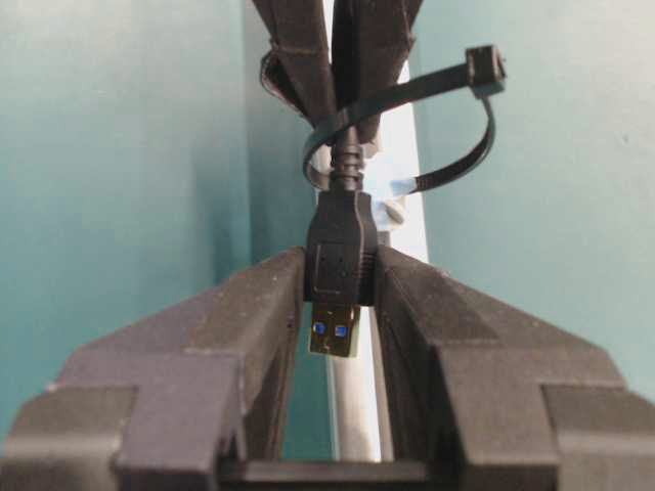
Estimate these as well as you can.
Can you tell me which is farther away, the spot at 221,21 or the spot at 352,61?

spot at 221,21

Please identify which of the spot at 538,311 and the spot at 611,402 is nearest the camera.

spot at 611,402

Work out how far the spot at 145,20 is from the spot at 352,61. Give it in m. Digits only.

0.108

